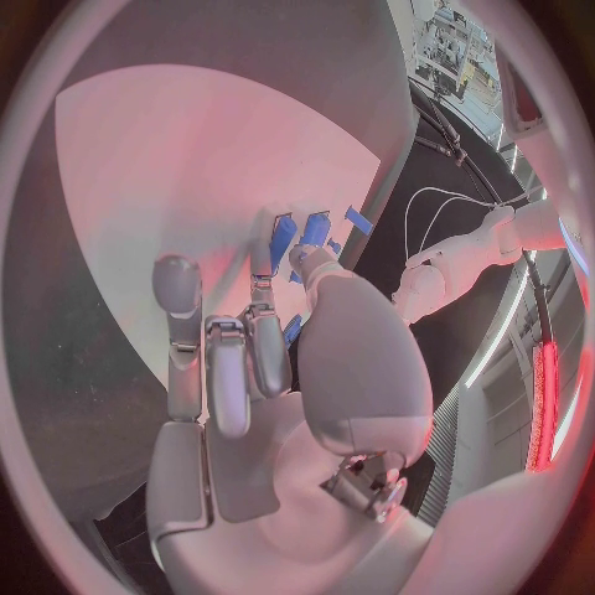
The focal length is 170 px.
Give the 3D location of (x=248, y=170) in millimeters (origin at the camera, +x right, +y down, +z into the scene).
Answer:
(-26, -61, 87)

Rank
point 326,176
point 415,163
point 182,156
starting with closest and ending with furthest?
point 182,156
point 326,176
point 415,163

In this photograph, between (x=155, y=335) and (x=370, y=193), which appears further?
(x=370, y=193)

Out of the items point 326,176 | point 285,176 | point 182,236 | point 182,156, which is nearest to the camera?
point 182,156

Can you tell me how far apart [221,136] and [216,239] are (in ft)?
0.164

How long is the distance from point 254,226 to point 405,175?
0.712 metres

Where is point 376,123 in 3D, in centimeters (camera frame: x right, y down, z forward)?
(11.8, -19.4, 16.8)

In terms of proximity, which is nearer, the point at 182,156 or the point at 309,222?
the point at 182,156

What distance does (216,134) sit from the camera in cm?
6.1

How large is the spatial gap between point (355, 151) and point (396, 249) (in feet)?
1.969

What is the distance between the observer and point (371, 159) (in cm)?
21.7

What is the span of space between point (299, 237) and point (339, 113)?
0.104 meters

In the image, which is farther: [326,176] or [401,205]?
[401,205]

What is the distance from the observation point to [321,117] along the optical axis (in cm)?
10.1

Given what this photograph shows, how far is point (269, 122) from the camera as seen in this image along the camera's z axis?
7.7cm

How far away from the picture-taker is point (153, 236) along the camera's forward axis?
64 mm

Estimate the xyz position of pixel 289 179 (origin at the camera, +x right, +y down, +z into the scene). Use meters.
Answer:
(-0.002, -0.073, 0.117)

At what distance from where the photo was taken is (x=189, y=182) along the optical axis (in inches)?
2.57

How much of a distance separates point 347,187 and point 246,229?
162 mm

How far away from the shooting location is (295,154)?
0.107 m

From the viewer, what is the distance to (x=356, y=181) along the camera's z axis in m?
0.215

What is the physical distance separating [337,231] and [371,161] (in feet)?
0.370

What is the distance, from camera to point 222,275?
12.0 cm
